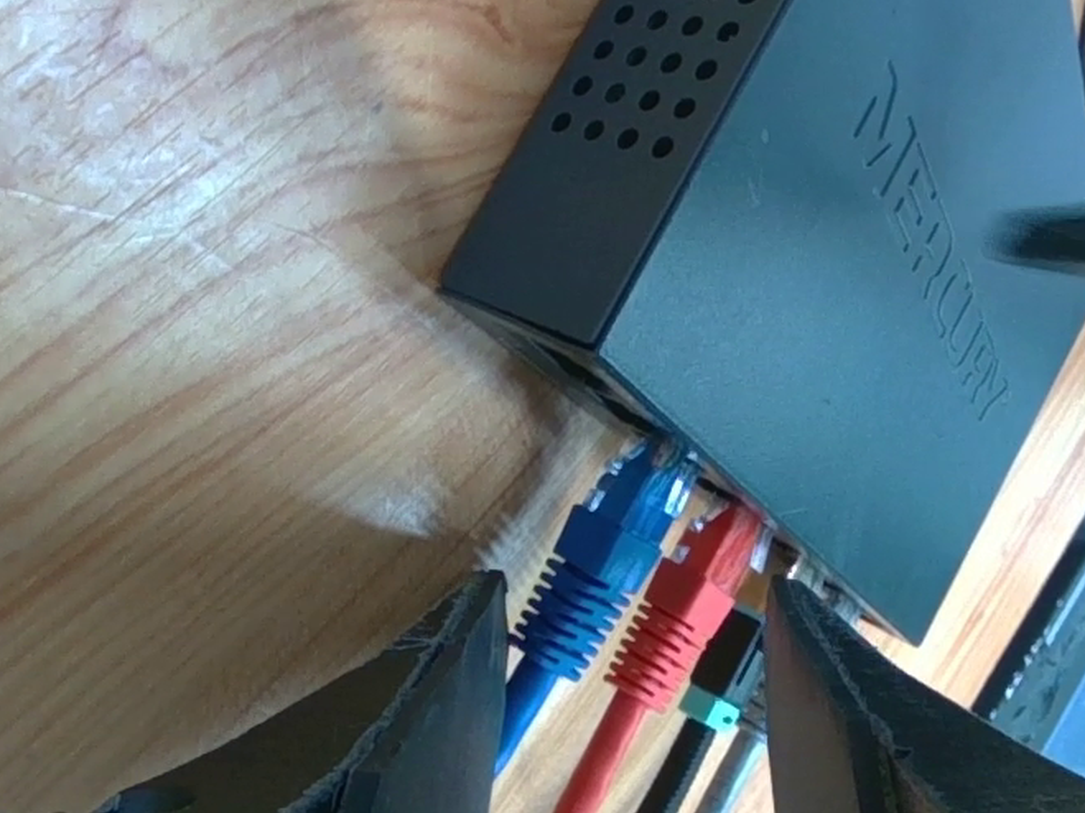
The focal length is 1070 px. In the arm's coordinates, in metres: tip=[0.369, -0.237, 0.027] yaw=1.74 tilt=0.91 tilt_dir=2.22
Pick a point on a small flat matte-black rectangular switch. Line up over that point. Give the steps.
Small flat matte-black rectangular switch: pixel (758, 167)
Where the gripper would land: (631, 607)
Gap right in the picture ~ 0.011 m
Gap up in the picture ~ 0.061 m
Picture right, in the arm's axes = (cos(yaw), sin(yaw)) = (cos(1.74), sin(1.74)) = (-0.168, 0.986)
Picture up, in the arm's axes = (-sin(yaw), cos(yaw)) = (-0.986, -0.168)
Move = gap right * picture right + gap up * picture up = 0.011 * (-0.168, 0.986) + 0.061 * (-0.986, -0.168) = (-0.062, 0.001) m
New position = tip + move = (0.369, -0.237) + (-0.062, 0.001) = (0.307, -0.236) m
Distance to move = sqrt((-0.062)**2 + 0.001**2) = 0.062 m
Lined up before the move (within 0.02 m)? 0.062 >= 0.02, so no
